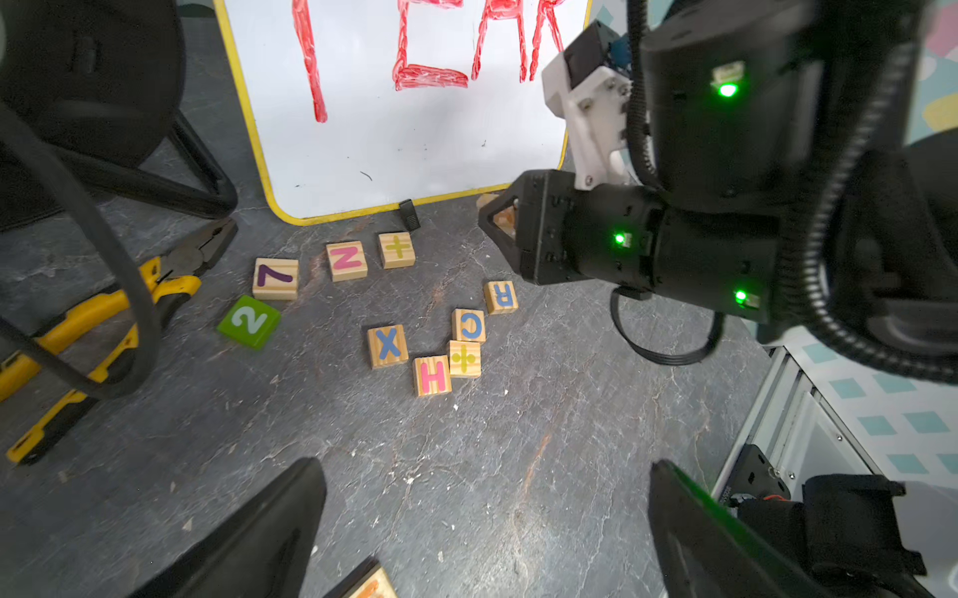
Looking through the camera, the sign block located at column 387, row 339 is about 28.3 cm away.
Looking through the camera, the cube located at column 274, row 272 is about 26.8 cm away.
Looking through the camera, the whiteboard located at column 377, row 146 is about 29.2 cm away.
Depth aside, aligning with the whiteboard located at column 377, row 146 needs a move of 9.3 cm left and 6.2 cm up.
For the fingers to line up with the cube located at column 274, row 272, the hand should shift 16.8 cm left.
Relative to my fingers, the sign block located at column 387, row 339 is on my left.
